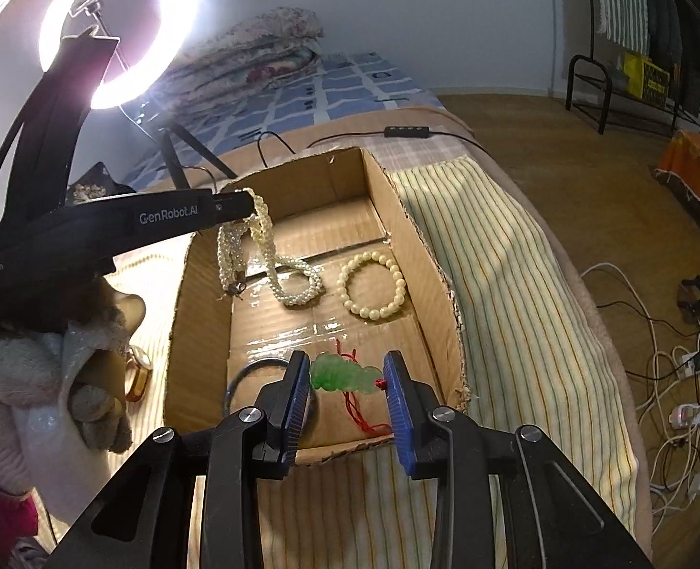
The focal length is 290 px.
[request] Tell which is farther away: pixel (567, 372) or pixel (329, 100). Reply in plain English.
[reply] Farther: pixel (329, 100)
[request] How far away from the viewer does pixel (557, 124) sit? (in millimeters) Reply in plain English.
[reply] The camera is 1027 mm from pixel (557, 124).
[request] Find the distance between pixel (491, 447) and the camera. (in millimeters) Reply in plain English.
[reply] Depth: 65 mm.
[request] What is the distance between the camera and pixel (468, 319)? (in millimeters) Reply in plain English.
[reply] The camera is 206 mm from pixel (468, 319).
[request] How far is pixel (329, 100) away from pixel (567, 372)? (in millimeters) Reply in plain English.
[reply] My estimate is 746 mm.
[request] Compute the depth of pixel (338, 134) in camera coordinates. (in millimeters) Reply in plain English.
[reply] Maybe 436 mm.
